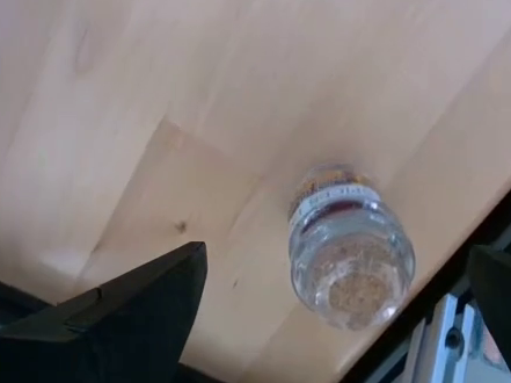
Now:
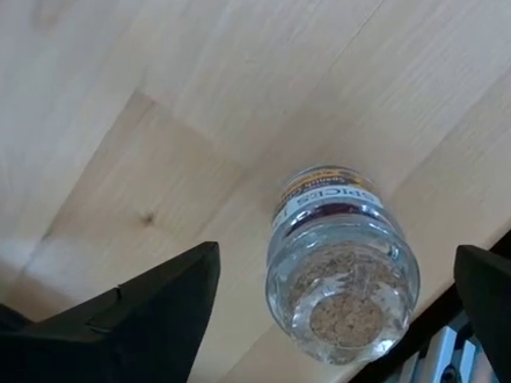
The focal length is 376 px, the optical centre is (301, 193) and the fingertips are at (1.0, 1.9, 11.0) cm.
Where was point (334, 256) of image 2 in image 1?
[343, 245]
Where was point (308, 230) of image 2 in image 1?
[321, 225]
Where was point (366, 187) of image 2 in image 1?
[365, 183]
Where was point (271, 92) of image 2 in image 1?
[278, 105]
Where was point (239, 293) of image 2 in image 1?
[265, 281]
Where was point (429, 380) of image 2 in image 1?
[435, 341]
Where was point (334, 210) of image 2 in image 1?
[340, 207]
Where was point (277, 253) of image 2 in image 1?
[297, 247]
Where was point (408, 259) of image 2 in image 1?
[403, 242]
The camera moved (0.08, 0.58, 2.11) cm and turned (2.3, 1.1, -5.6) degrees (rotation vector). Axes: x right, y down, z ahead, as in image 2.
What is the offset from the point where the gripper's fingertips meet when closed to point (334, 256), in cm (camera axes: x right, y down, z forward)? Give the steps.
Same point in image 1: (343, 245)
Lens distortion: small
Without the rotation = (343, 245) rotated by (-2.3, -1.1, 5.6) degrees = (330, 264)
Shift in y = 264 − 256 = 8 px, too small to triangulate
Depth ≈ 8.6 cm
Right of the camera = (x − centre x) × depth / focal length = (334 − 301) × 8.6 / 376 = 0.8 cm
Down from the camera = (y − centre y) × depth / focal length = (256 − 193) × 8.6 / 376 = 1.4 cm
From the fingertips = (right, down, depth) − fingertips = (0.8, 1.4, 8.6) − (1.0, 1.9, 11.0) = (-0.2, -0.5, -2.4) cm
Between the fingers? maybe
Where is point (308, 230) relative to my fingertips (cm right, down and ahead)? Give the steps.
Same point in image 1: (321, 225)
Lens distortion: small
Without the rotation = (321, 225) rotated by (-2.3, -1.1, 5.6) degrees = (310, 242)
Shift in y = 242 − 230 = 12 px
Pixels from centre = 242 − 193 = 49 px
Depth = (focal length × move down − pixels from centre × move ahead) / shift = (376 × 0.58 − 49 × 2.11) / 12 = (218.08 − 103.39) / 12 = 114.69 / 12 = 9.6 cm
Right of the camera = (x − centre x) × depth / focal length = (308 − 301) × 9.6 / 376 = 0.2 cm
Down from the camera = (y − centre y) × depth / focal length = (230 − 193) × 9.6 / 376 = 0.9 cm
From the fingertips = (right, down, depth) − fingertips = (0.2, 0.9, 9.6) − (1.0, 1.9, 11.0) = (-0.8, -1.0, -1.4) cm
Between the fingers? maybe
